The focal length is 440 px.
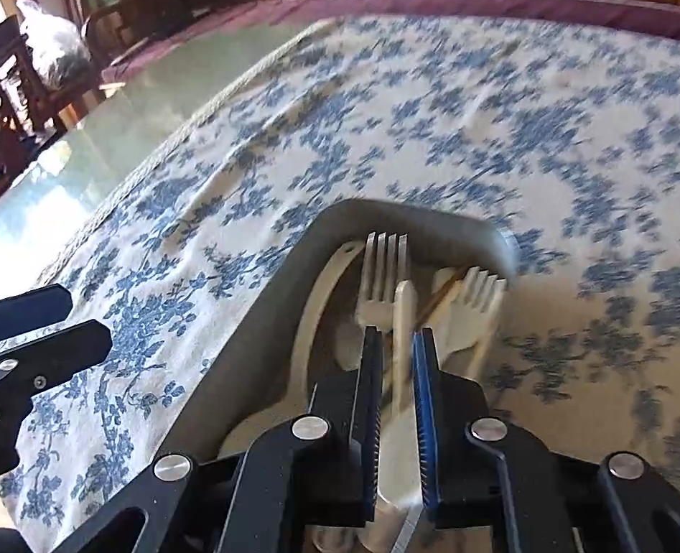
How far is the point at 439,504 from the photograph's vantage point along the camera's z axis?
6.9 cm

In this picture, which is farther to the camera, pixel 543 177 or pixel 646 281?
pixel 543 177

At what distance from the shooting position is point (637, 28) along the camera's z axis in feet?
2.20

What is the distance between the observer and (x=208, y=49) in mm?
758

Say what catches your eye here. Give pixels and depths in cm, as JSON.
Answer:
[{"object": "tray", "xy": [283, 310], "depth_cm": 25.6}, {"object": "fork", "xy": [382, 281], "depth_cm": 25.9}]

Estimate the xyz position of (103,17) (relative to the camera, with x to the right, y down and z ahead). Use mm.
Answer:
(-969, -968, 1338)

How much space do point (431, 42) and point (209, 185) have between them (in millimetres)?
355

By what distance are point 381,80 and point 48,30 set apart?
1.81 meters

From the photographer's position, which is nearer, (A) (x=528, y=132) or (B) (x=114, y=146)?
(A) (x=528, y=132)

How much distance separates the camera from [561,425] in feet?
0.66

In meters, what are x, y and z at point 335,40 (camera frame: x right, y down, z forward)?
(-0.014, -0.357, 0.607)

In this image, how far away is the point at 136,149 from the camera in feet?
1.78

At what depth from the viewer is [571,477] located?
0.07 metres

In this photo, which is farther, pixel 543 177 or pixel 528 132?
pixel 528 132

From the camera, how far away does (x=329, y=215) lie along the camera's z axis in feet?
0.88

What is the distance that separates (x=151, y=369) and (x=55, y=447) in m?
0.11

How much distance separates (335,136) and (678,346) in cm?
34.6

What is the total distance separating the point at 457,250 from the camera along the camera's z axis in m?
0.25
